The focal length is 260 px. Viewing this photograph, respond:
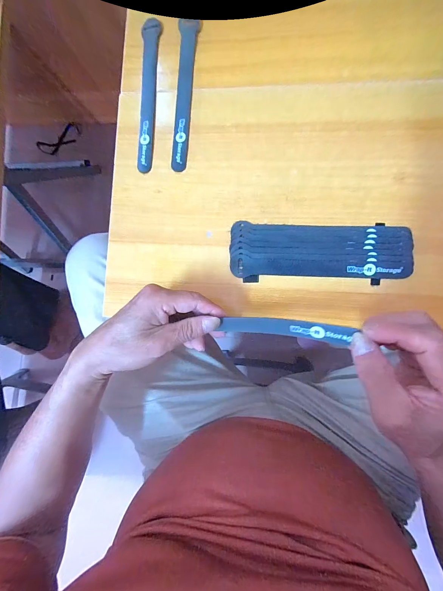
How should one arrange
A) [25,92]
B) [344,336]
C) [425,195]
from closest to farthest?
[344,336] → [425,195] → [25,92]

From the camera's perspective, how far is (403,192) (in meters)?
0.30

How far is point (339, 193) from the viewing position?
30.9 centimetres

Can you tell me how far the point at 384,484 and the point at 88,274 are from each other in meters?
0.49

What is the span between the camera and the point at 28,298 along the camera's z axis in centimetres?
74.1

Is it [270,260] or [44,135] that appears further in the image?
[44,135]

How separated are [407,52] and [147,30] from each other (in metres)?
0.33

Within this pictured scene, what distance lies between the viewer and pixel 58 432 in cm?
25.9

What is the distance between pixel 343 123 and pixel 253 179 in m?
0.12

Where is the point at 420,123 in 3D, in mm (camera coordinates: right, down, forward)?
(228, -197, 298)

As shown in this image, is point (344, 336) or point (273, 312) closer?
point (344, 336)

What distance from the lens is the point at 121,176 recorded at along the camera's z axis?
1.130 feet

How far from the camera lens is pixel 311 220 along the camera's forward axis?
31.2 cm

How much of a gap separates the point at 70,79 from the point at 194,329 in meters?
1.05

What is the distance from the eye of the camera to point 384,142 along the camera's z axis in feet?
0.99

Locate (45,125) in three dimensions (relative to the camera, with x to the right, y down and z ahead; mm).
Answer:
(-597, -578, 885)

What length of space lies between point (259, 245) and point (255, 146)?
0.13 metres

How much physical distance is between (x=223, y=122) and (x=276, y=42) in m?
0.12

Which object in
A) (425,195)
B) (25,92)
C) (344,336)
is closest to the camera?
(344,336)

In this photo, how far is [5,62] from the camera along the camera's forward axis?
76.3 cm

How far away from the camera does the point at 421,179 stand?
0.974 feet

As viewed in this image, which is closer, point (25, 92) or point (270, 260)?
point (270, 260)

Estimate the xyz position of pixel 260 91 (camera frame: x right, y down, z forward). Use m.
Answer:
(0.048, -0.255, 0.325)
